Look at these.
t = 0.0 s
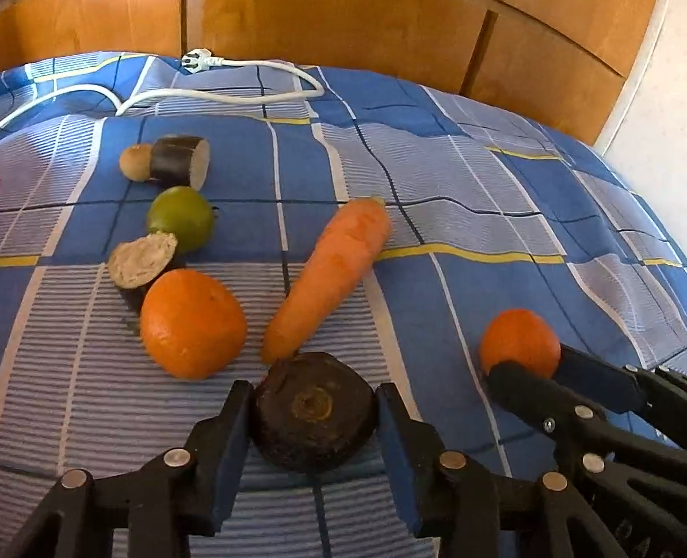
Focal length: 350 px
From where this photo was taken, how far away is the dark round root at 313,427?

9.8 cm.

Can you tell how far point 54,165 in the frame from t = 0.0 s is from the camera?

18.3 cm.

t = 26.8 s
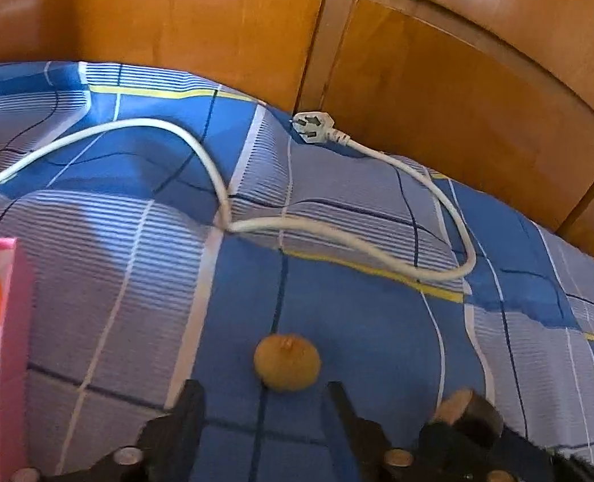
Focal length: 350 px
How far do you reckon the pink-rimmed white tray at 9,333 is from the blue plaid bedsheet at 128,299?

6.2 cm.

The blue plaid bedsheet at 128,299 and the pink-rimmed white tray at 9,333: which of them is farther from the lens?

The blue plaid bedsheet.

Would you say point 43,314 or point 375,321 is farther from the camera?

Point 375,321.

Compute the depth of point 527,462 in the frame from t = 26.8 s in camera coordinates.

11.7 cm.

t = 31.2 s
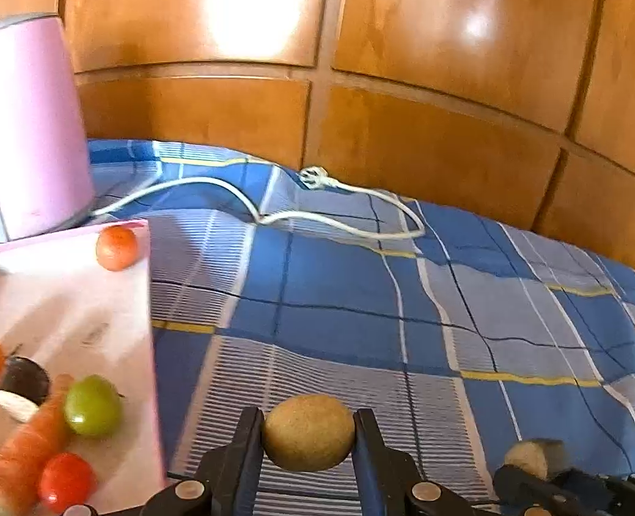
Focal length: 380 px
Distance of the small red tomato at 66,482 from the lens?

11.5 cm.

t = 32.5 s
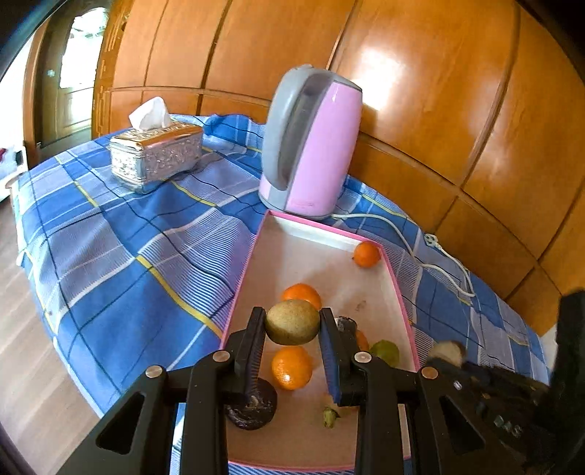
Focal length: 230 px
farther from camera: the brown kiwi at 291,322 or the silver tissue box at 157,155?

The silver tissue box.

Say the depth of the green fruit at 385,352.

18.6 cm.

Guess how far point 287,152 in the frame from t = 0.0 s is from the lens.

23.5 cm.

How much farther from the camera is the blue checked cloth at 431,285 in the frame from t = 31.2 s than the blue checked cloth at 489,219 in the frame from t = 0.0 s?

10.7 cm.

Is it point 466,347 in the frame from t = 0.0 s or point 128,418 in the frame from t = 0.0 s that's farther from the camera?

Point 466,347 in the frame from t = 0.0 s.

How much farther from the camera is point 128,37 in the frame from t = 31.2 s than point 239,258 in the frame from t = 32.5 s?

13.8 cm.

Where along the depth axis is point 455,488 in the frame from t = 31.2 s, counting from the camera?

16.9 cm.

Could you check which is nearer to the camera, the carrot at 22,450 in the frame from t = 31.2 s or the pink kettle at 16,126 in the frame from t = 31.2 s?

The carrot.

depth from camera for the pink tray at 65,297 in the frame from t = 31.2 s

24.7 cm.

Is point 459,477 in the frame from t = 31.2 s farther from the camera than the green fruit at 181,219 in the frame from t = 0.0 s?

Yes.

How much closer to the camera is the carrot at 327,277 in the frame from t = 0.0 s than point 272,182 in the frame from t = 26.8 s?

9.7 cm.

